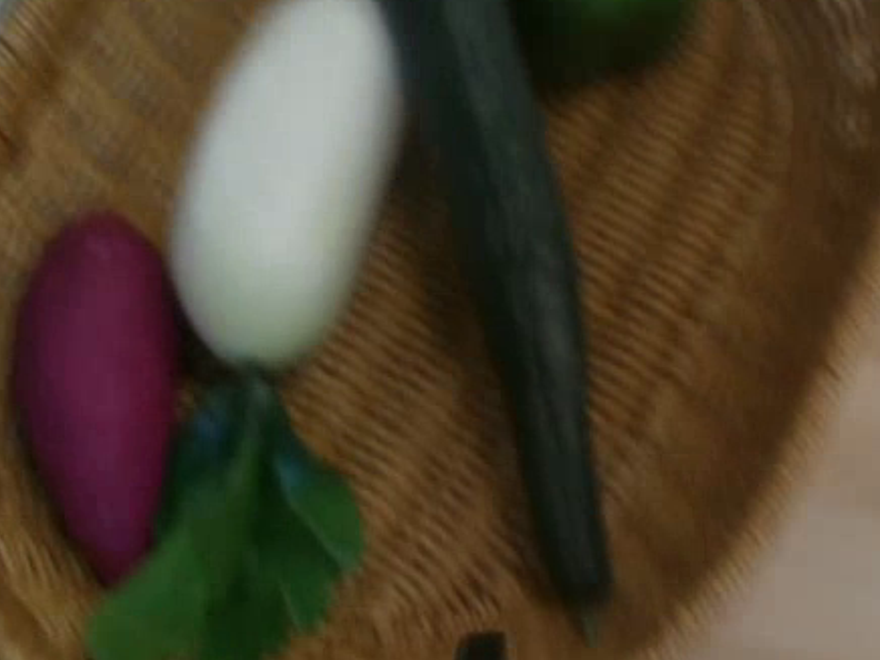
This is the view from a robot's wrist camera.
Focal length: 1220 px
* **the magenta vegetable maximum length (m):** 0.111
* **depth reading for the basket (m):** 0.386
